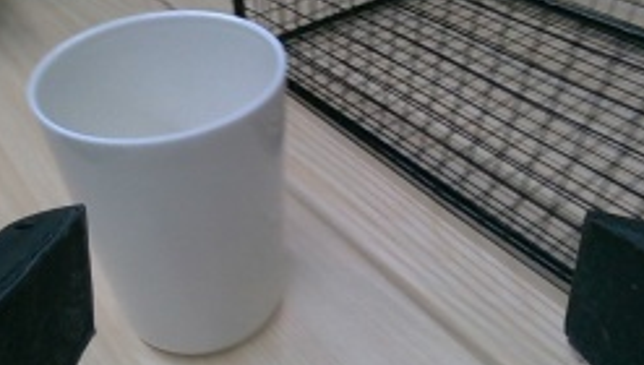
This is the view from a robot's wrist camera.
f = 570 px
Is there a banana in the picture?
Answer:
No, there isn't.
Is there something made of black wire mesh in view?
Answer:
Yes, there is.
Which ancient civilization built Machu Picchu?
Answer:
The Inca
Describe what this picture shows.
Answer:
A plain white cup-like container stands on a light wooden surface next to a black wire mesh basket or rack, with dark gripper fingers at the left and right edges.
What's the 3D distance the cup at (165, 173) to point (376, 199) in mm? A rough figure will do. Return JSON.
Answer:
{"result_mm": 146}
